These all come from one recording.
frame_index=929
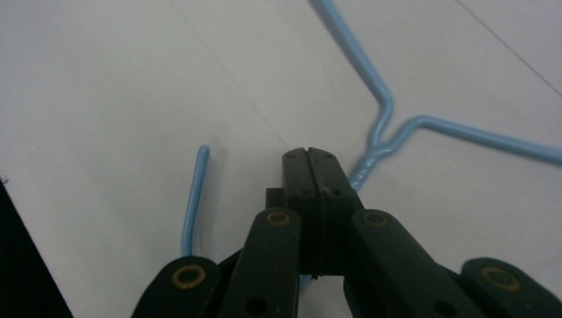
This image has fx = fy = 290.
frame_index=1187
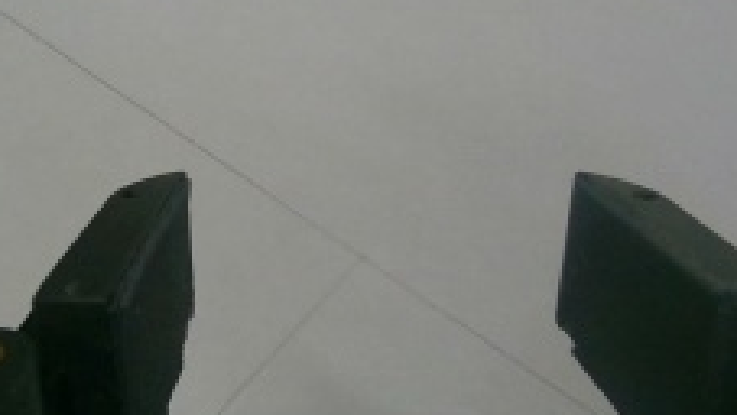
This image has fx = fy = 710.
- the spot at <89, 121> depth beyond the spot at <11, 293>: 3.4 centimetres
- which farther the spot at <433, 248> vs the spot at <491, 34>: the spot at <491, 34>
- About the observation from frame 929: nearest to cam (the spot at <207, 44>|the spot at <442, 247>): the spot at <442, 247>
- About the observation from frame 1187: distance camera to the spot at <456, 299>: 18.1 centimetres
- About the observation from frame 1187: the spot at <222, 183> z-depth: 20.3 centimetres
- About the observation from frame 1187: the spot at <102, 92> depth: 22.6 centimetres
